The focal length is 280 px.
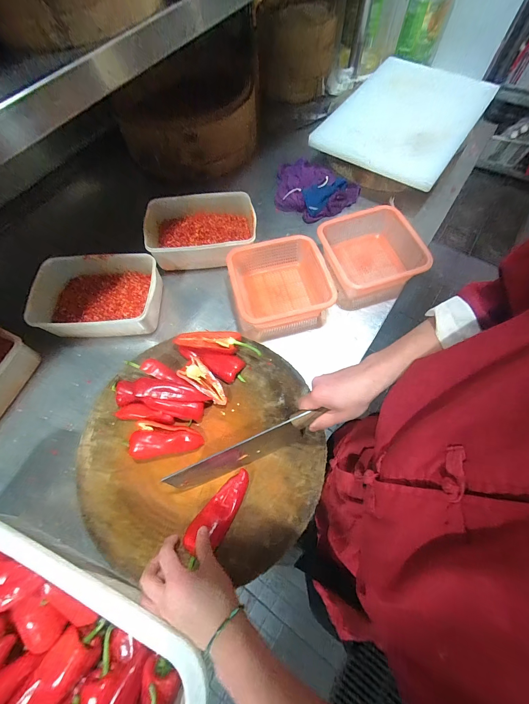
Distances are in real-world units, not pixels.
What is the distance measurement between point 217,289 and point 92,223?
632 millimetres

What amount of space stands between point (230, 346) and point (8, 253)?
89.7 centimetres

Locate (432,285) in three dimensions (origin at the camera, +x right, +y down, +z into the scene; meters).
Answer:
(1.056, -0.419, 1.763)

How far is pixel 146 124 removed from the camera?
75.0 centimetres

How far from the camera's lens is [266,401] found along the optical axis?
517 mm

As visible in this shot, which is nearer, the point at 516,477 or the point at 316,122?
the point at 516,477

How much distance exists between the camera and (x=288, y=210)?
0.804 metres

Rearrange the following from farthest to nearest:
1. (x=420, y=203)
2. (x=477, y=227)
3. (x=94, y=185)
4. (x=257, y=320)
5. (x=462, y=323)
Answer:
(x=477, y=227), (x=94, y=185), (x=420, y=203), (x=257, y=320), (x=462, y=323)

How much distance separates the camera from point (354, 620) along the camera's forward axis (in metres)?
0.365

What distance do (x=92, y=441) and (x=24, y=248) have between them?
0.812 metres

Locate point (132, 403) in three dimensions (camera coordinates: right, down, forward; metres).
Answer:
(-0.237, 0.092, 0.503)

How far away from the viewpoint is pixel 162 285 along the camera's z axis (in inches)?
27.59

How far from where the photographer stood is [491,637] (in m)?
0.171

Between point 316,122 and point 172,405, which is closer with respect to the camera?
point 172,405

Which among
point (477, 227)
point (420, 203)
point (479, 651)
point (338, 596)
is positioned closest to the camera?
point (479, 651)

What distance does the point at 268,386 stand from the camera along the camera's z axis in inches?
20.71

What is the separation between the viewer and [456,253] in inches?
68.85

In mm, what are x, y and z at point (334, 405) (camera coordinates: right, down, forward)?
(95, 73, 381)

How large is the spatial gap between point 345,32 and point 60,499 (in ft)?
5.694

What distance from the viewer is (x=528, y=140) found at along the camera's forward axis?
167.0 centimetres

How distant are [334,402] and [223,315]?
14.72 inches

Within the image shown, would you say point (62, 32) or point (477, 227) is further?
point (477, 227)

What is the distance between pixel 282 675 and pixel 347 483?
0.201 meters
